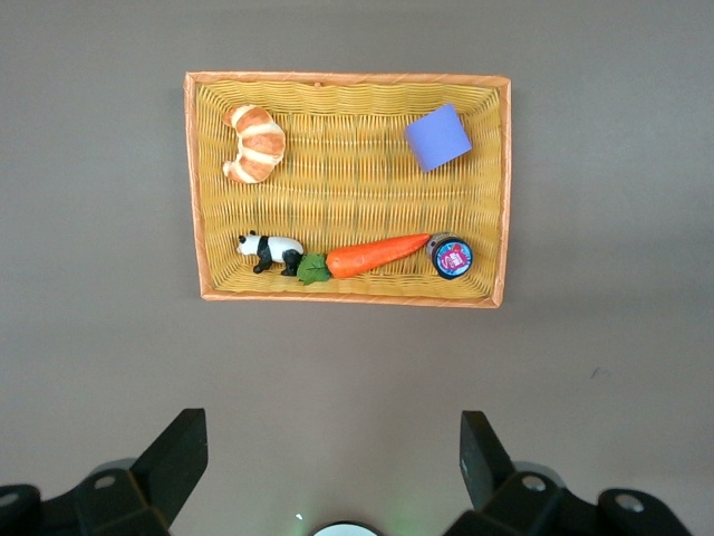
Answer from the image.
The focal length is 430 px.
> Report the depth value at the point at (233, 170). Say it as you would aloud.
fifty-seven centimetres
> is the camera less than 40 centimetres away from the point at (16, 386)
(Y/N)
N
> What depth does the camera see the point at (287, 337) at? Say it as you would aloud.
sixty-four centimetres
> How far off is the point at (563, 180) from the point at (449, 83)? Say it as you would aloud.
twenty-one centimetres
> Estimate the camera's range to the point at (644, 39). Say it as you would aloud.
fifty-six centimetres
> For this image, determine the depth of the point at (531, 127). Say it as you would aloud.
fifty-eight centimetres
